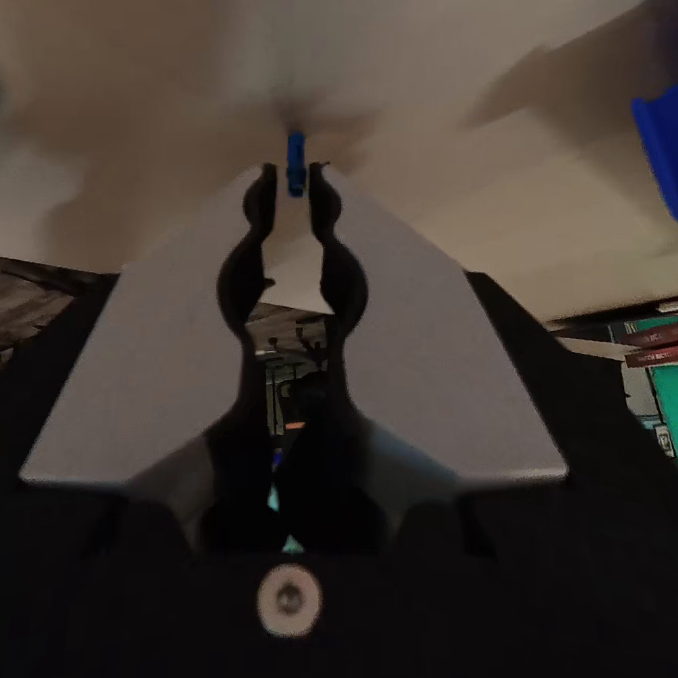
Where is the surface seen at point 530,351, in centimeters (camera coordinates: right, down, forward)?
(2.8, 0.1, 8.4)

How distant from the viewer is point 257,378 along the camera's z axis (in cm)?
7.9

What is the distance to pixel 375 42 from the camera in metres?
0.114

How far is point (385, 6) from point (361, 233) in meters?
0.049

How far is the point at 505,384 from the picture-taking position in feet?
0.262

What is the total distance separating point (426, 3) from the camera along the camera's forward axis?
0.339 ft

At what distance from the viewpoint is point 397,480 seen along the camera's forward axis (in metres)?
0.074

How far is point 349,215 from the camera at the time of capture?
0.358ft

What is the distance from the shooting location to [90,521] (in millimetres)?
63

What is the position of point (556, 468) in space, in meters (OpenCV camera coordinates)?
(0.026, 0.014, 0.071)

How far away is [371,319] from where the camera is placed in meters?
0.088

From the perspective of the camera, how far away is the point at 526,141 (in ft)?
0.550

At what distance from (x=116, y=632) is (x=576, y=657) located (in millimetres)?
40

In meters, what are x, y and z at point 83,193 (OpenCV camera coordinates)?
(-0.087, -0.050, 0.174)
